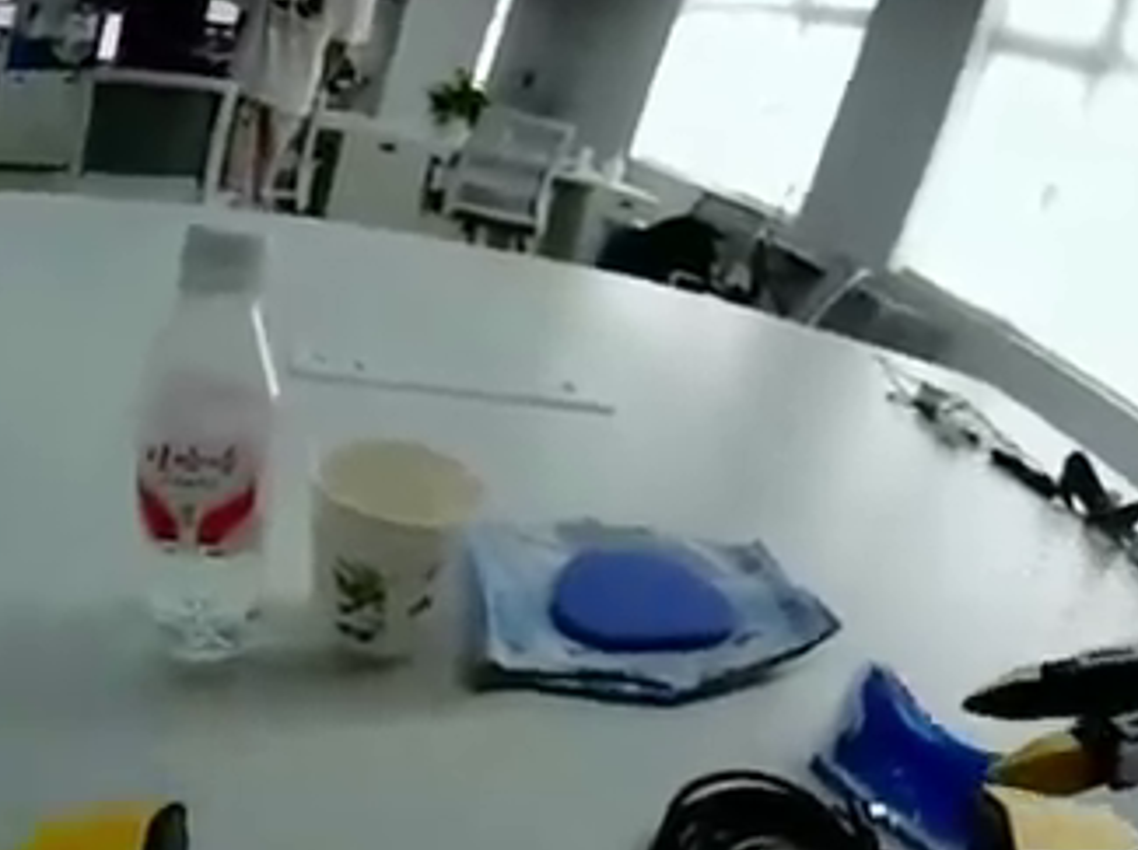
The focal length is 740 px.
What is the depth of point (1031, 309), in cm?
216.9
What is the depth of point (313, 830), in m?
0.231
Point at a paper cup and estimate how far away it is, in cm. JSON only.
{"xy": [393, 505], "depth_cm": 28.9}
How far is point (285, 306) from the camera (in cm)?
66.6
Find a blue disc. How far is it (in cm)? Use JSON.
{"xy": [618, 596], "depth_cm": 39.1}
